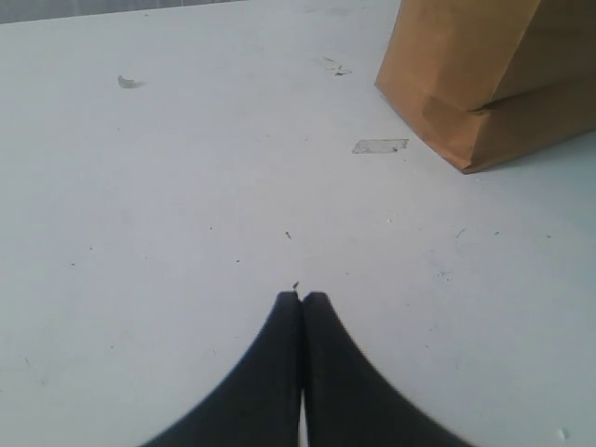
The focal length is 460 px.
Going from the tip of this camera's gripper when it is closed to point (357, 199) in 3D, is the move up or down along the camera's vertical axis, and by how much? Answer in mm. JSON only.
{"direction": "up", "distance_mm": 35}

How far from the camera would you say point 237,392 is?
7.3 centimetres

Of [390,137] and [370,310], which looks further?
[390,137]

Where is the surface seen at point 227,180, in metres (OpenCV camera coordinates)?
(-0.055, -0.018, 0.363)

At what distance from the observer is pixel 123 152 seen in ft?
1.29

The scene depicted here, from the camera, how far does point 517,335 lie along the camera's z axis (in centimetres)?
25.8

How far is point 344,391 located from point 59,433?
0.20m

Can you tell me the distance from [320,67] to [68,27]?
0.35m

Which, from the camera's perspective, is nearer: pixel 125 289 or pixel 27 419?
pixel 27 419

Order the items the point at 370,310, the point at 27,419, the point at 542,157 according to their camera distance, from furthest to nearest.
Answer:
the point at 542,157, the point at 370,310, the point at 27,419

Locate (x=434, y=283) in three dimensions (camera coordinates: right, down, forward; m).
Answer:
(0.085, 0.050, 0.286)

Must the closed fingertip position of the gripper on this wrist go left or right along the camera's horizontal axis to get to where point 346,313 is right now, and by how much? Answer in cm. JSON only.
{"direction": "right", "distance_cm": 2.7}

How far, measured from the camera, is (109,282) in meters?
0.28

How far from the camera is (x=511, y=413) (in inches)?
8.82

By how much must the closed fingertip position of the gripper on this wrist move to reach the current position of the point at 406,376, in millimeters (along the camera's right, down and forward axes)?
(55, 58, 119)

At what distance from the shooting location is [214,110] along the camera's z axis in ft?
1.47

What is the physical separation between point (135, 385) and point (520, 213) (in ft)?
0.92

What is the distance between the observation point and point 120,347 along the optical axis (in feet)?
0.82

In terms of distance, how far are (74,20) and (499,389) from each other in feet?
2.17

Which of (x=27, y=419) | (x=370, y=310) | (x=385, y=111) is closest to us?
(x=27, y=419)

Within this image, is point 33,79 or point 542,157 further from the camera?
point 33,79

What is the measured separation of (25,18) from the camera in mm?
657

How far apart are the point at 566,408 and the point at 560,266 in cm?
10.1

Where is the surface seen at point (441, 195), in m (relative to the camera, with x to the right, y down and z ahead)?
(0.111, -0.006, 0.352)

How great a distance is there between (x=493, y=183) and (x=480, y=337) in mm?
150

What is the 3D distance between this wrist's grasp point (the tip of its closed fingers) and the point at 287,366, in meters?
0.04

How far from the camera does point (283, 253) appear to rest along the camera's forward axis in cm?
30.4
